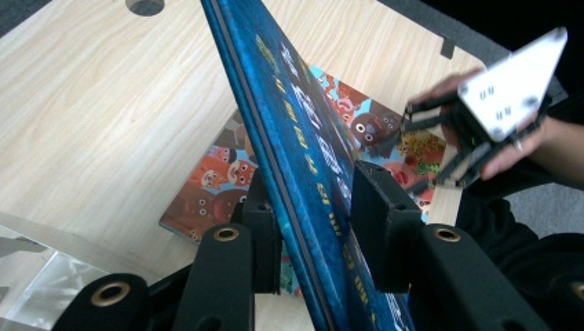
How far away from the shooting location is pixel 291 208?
0.073m

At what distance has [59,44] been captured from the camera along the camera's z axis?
14.26 inches

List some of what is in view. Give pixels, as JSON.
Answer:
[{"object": "blue book", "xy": [303, 138]}]

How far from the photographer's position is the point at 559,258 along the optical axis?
408 mm

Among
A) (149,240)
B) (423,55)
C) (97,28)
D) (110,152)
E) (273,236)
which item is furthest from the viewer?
(423,55)

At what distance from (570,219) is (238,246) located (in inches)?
69.94

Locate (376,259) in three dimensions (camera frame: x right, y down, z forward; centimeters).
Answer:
(2.4, 2.6, 8.4)

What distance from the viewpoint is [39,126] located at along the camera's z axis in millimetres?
323

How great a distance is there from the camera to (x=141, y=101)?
359mm

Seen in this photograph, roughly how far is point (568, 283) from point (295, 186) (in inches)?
18.42

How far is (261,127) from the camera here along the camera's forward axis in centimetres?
7.8

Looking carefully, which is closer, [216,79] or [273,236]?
[273,236]

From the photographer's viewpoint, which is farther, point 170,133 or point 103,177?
point 170,133

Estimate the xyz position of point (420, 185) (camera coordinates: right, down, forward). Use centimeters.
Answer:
(14.5, 2.2, 33.6)

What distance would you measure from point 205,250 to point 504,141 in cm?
32.1

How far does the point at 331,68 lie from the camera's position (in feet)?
1.457

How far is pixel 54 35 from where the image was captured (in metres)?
0.365

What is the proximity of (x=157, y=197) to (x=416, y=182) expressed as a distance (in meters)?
0.291
